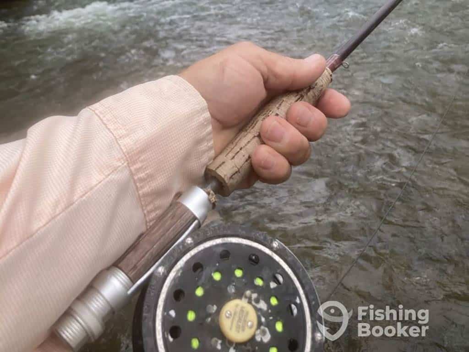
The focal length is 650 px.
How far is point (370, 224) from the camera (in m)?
0.75
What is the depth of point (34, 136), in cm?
50.3
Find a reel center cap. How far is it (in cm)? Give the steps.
Pixel: (238, 321)
Edges: (234, 299), (242, 342)
Span in the image = √((242 - 234)² + (342 - 299)²) = 44 px
Actual span ≈ 2.9 cm
Distance = focal length · actual span / span in the image = 650 · 2.9 / 44 = 42.8 cm
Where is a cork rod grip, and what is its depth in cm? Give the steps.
Pixel: (251, 136)
Edges: (215, 178), (326, 68)
Span in the image = √((326 - 215)² + (178 - 68)²) = 156 px
Actual span ≈ 14.4 cm
Distance = focal length · actual span / span in the image = 650 · 14.4 / 156 = 60.0 cm
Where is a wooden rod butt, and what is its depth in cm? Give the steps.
Pixel: (156, 240)
Edges: (125, 273), (187, 208)
Span in the image = √((187 - 125)² + (273 - 208)²) = 90 px
Actual span ≈ 6.8 cm
Distance = focal length · actual span / span in the image = 650 · 6.8 / 90 = 49.1 cm
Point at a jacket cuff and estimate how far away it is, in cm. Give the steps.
Pixel: (160, 137)
Edges: (150, 82), (168, 204)
Span in the image = √((168 - 150)² + (204 - 82)²) = 123 px
Actual span ≈ 10.5 cm
Distance = focal length · actual span / span in the image = 650 · 10.5 / 123 = 55.5 cm
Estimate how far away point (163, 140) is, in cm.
54.6
